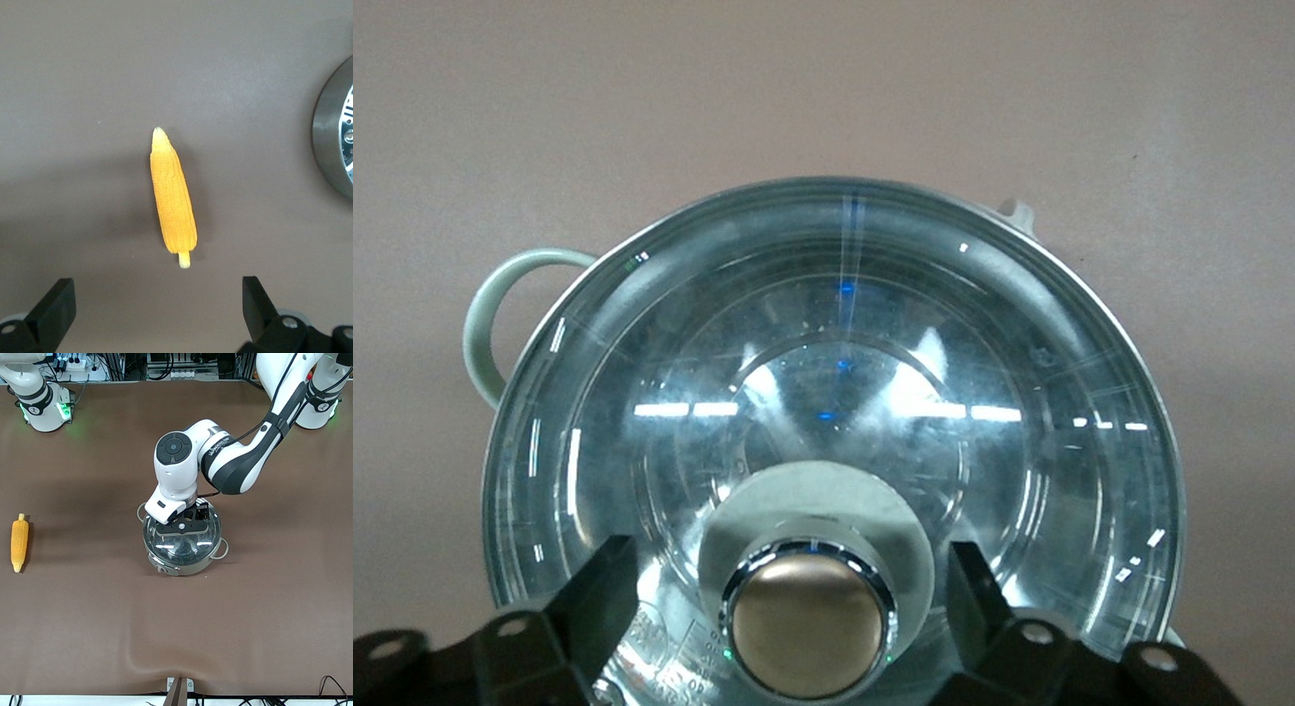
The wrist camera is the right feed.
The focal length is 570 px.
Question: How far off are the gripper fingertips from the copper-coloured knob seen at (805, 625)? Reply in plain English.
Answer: Straight-line range from the fingertips to the copper-coloured knob seen at (805, 625): 3.0 cm.

